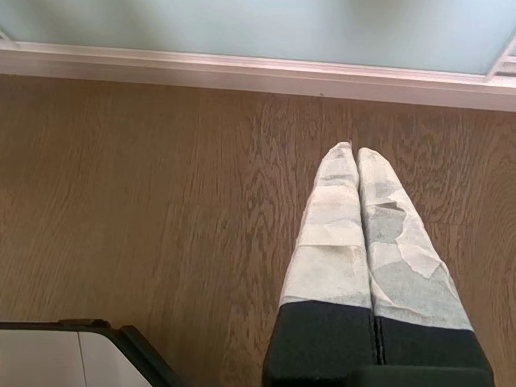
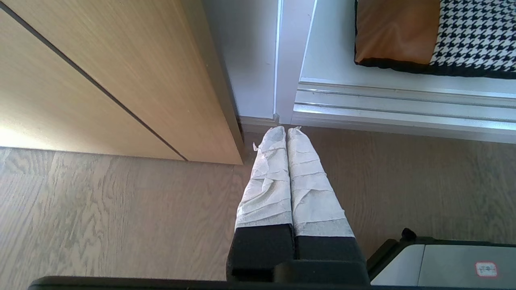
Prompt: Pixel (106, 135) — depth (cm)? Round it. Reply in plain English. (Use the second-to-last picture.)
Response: The camera sees pixel (106, 135) at a depth of 79 centimeters.

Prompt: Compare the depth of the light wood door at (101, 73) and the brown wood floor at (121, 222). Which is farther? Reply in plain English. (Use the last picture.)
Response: Out of the light wood door at (101, 73) and the brown wood floor at (121, 222), the one further from the camera is the brown wood floor.

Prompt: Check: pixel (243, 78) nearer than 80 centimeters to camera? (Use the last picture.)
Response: Yep.

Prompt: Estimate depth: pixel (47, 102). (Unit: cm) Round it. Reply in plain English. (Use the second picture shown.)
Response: The camera depth at pixel (47, 102) is 40 centimeters.

